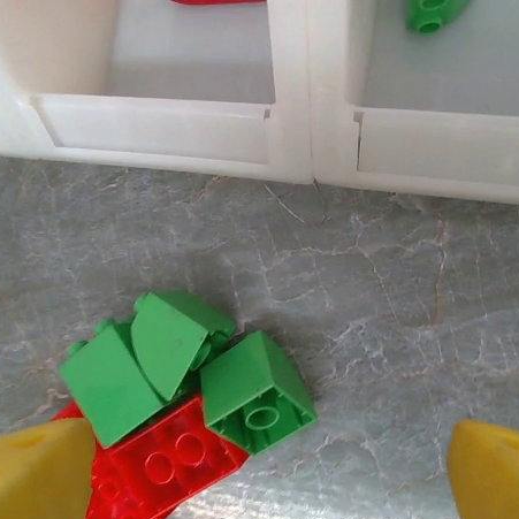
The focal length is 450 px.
If the green lego at pixel (258,403) rolls and bumps the green brick at pixel (112,391), does the green brick at pixel (112,391) get pushed right or left as the camera sees it?
A: right B: left
B
If the green brick at pixel (112,391) were turned to face toward the green lego at pixel (258,403), which way would it face in the image, right or left?
A: left B: right
B
